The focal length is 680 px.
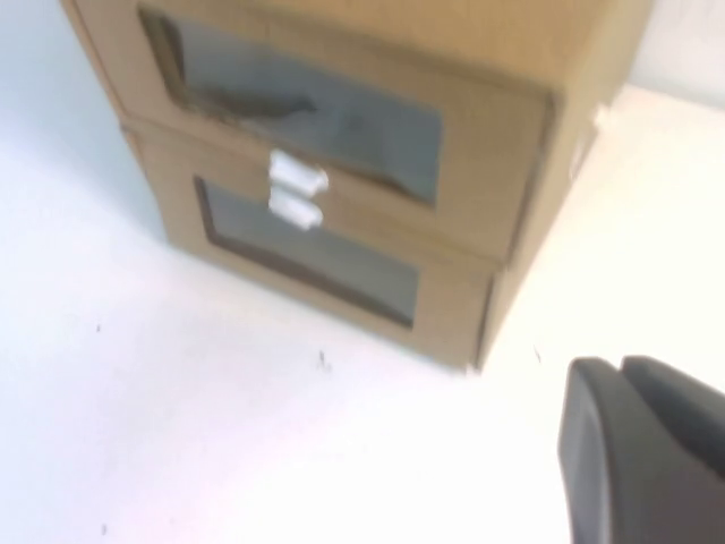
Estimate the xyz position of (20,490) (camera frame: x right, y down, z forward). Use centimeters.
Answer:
(-23.9, 15.1, 49.6)

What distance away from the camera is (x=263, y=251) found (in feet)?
1.781

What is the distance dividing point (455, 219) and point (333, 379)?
0.654ft

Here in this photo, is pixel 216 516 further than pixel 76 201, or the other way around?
pixel 76 201

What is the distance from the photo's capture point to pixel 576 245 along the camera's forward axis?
576 millimetres

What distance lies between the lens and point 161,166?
49.6 cm

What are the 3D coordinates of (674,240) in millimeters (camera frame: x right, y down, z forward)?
(266, -32, 572)

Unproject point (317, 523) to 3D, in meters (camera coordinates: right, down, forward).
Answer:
(-0.024, 0.166, 0.469)

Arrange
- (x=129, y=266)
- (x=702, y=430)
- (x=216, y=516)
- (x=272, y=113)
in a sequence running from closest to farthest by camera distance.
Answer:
1. (x=702, y=430)
2. (x=272, y=113)
3. (x=216, y=516)
4. (x=129, y=266)

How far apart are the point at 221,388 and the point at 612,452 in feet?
1.527

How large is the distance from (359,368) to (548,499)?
0.162 m

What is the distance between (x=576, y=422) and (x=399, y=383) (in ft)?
1.358

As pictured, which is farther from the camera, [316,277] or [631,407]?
[316,277]

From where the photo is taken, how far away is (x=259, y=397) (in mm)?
522

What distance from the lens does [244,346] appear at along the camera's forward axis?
54.7 cm

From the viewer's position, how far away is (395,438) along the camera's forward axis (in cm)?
49.7

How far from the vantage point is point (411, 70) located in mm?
305

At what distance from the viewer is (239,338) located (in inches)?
21.69

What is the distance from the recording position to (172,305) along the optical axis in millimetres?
572

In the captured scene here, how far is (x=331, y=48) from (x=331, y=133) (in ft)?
0.239

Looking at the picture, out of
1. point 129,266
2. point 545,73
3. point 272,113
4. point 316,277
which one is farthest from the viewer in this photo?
point 129,266

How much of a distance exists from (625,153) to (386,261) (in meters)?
0.300
